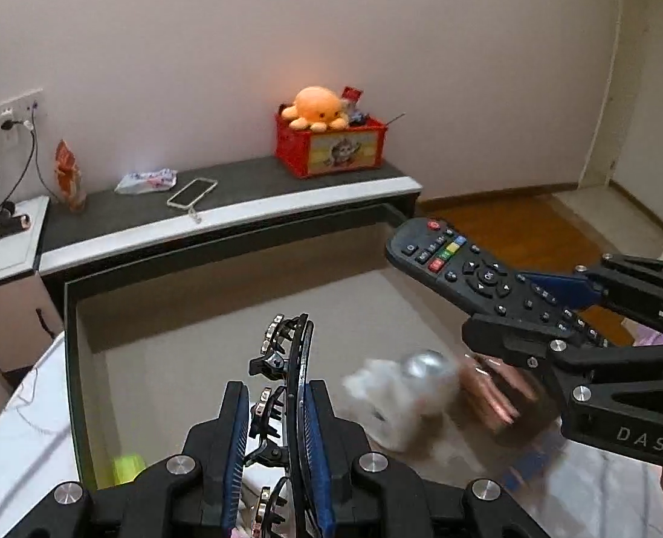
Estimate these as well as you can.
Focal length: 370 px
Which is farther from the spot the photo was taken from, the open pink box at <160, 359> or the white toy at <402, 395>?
open pink box
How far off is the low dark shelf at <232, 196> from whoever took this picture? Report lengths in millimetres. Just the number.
1031
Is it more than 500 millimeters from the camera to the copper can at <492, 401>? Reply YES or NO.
NO
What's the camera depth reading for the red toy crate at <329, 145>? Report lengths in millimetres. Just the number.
1123
